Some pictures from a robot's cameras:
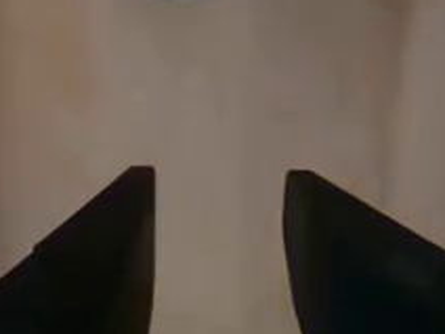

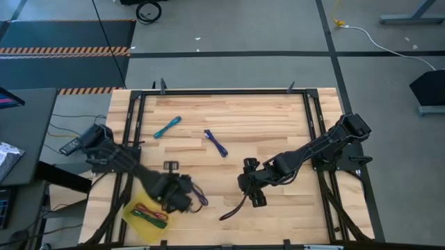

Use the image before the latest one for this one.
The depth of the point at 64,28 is 213 millimeters.
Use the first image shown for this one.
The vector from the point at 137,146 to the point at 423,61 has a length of 93 millimeters.
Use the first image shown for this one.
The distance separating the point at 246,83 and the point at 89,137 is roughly 57 millimeters.
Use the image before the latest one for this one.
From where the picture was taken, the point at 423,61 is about 202 millimeters away.
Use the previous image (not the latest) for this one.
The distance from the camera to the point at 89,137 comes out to 228 millimeters.
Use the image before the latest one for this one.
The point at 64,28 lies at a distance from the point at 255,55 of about 62 millimeters.
